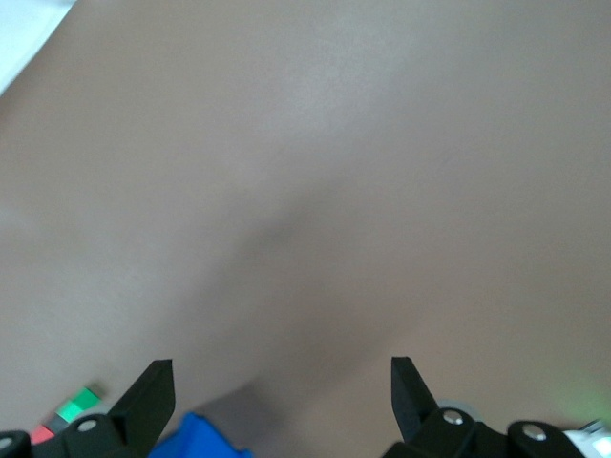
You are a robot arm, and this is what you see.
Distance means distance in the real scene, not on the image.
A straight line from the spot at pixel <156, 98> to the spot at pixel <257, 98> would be 0.135 m long.
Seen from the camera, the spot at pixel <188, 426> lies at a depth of 0.590 m.
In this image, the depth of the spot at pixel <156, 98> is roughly 0.490 m.
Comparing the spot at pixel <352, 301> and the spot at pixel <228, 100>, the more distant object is the spot at pixel <352, 301>.
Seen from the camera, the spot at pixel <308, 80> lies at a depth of 0.485 m.
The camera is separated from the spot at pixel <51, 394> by 0.609 m.
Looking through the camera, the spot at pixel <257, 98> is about 0.491 m away.
